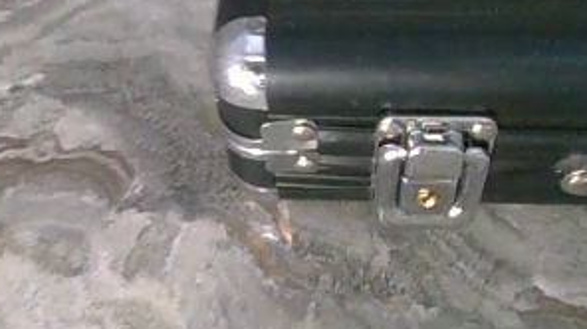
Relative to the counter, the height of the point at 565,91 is 5.5 centimeters.
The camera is 19.4 centimeters above the counter.
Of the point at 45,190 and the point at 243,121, the point at 243,121 is higher.
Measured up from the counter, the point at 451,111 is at 5.0 centimeters.
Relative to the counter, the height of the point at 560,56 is 6.1 centimeters.
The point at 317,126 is 4.4 centimeters above the counter.
